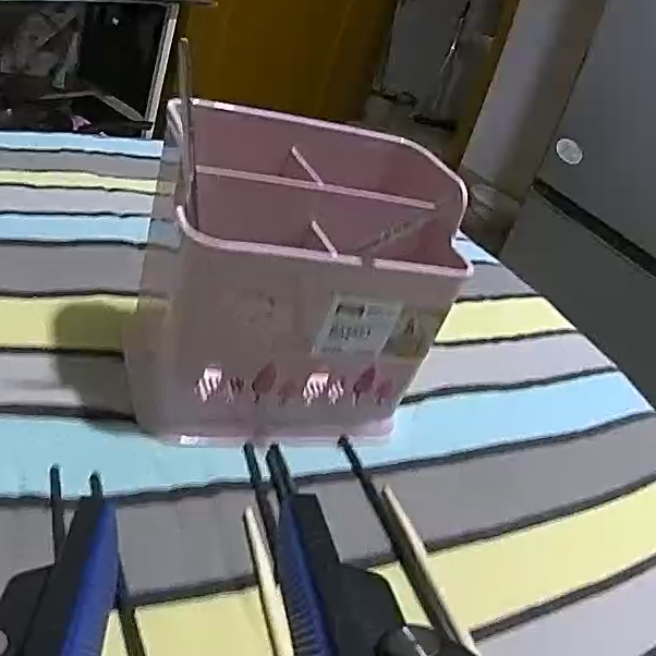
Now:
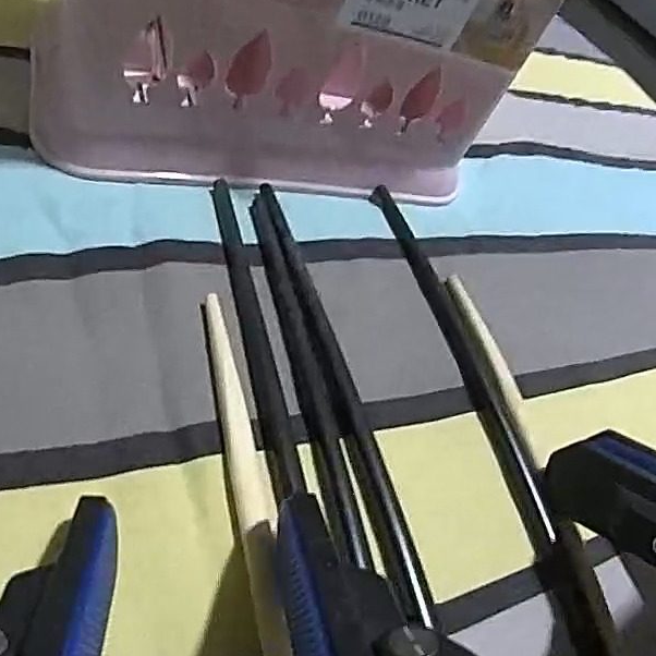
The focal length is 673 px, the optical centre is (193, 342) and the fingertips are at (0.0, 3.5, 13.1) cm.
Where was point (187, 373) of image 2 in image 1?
[237, 549]
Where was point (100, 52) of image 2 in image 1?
[183, 379]
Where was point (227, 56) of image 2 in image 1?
[251, 376]
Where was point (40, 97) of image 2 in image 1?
[139, 392]
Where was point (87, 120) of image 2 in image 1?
[175, 413]
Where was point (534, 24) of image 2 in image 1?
[430, 331]
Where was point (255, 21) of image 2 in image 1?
[266, 356]
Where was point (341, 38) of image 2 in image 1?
[314, 360]
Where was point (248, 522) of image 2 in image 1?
[272, 621]
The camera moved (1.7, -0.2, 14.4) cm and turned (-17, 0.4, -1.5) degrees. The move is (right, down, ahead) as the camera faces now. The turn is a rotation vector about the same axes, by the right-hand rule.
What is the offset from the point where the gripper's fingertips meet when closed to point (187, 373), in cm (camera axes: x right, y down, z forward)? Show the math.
Match in image 1: (237, 549)
Lens distortion: small
Corrected for the turn = (237, 549) rotated by (17, -0.4, 1.5) degrees = (228, 344)
Shift in x = 228 - 187 = 41 px
Pixels from centre = 228 - 193 = 35 px
Depth = (focal length × move right - pixels from centre × move ahead) / shift = (673 × 1.7 - 35 × 14.4) / 41 = (1144.1 - 504) / 41 = 640.1 / 41 = 15.6 cm
Right of the camera = (x - centre x) × depth / focal length = (187 - 193) × 15.6 / 673 = -0.1 cm
Down from the camera = (y - centre y) × depth / focal length = (373 - 342) × 15.6 / 673 = 0.7 cm
From the fingertips = (right, down, depth) - fingertips = (-0.1, 0.7, 15.6) - (0.0, 3.5, 13.1) = (-0.1, -2.8, 2.5) cm
Would the fingertips close on that exact spot? no
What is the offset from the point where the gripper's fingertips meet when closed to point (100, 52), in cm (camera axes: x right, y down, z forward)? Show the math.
Match in image 1: (183, 379)
Lens distortion: too large to triangulate
Estimated depth ≈ 15.7 cm
Right of the camera ≈ -2.3 cm
Down from the camera ≈ -7.3 cm
From the fingertips = (right, down, depth) - fingertips = (-2.3, -7.3, 15.7) - (0.0, 3.5, 13.1) = (-2.3, -10.8, 2.6) cm
Would the fingertips close on that exact spot? no
